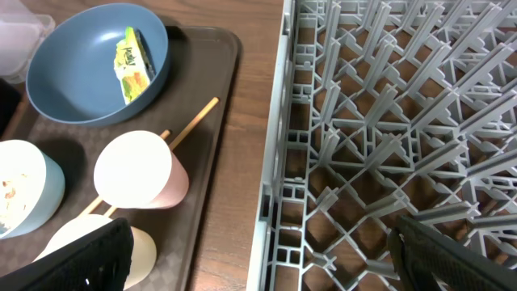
Query: Quick one: gripper-relative move to the brown tray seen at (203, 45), all three components in cm?
Result: left by 8.3, up by 4.2 and forward by 36.0
Query: left shift needed to align gripper with the bowl seen at (74, 91)? Reply YES or NO.
Result: YES
Query: How far is the bowl seen at (74, 91) from where the picture was taken in cm?
Result: 39.0
